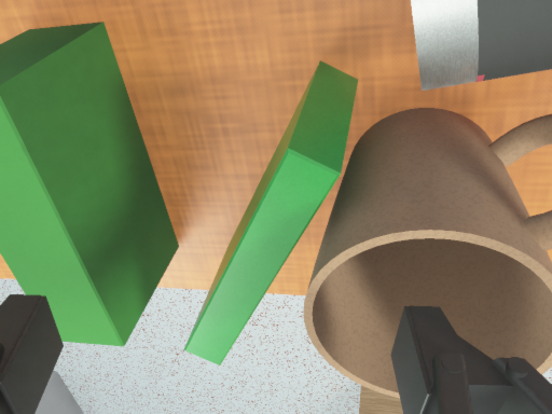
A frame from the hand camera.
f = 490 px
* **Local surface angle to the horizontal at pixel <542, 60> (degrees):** 42
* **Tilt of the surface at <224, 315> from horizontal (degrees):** 0
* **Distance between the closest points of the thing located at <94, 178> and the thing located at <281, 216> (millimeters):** 29
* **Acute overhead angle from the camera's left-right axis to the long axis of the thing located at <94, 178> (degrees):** 82
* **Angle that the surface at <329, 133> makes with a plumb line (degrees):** 0
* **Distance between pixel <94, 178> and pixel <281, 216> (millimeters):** 84
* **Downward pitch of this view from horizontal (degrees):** 51
